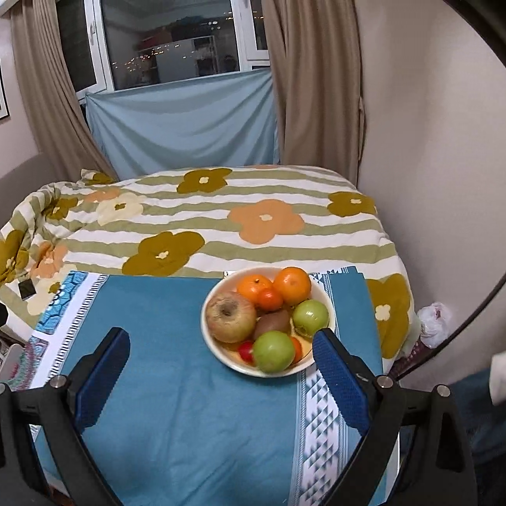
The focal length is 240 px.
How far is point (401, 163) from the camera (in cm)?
75.4
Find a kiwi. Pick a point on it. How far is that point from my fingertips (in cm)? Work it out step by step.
Where the fingertips would meet: pixel (221, 332), depth ≈ 12.9 cm
Kiwi: pixel (278, 320), depth ≈ 31.2 cm
Forward = object depth − fingertip depth = 31.2 − 12.9 = 18.3 cm
Right of the fingertips ≈ 7.8 cm
Down from the fingertips ≈ 3.7 cm
Total distance = √(forward² + right² + down²) = √(18.3² + 7.8² + 3.7²) = 20.2 cm
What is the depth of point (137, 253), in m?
0.85
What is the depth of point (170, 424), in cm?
26.4
